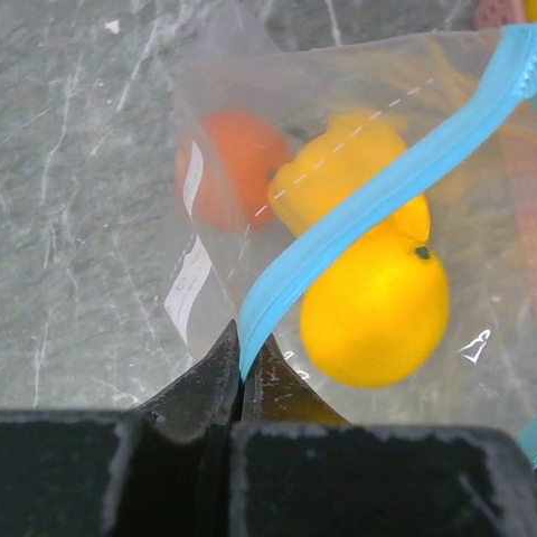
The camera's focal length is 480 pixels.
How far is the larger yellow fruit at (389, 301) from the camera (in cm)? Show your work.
True size: about 7.4 cm
Opposite edges: (321, 370), (436, 255)
Size in pixels = sqrt((436 - 321)^2 + (370 - 255)^2) = 163 px
Distance = focal length * true size / size in pixels = 480 * 7.4 / 163 = 21.8 cm
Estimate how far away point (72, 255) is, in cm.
41.9
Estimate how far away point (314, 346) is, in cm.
22.8
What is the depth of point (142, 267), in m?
0.419
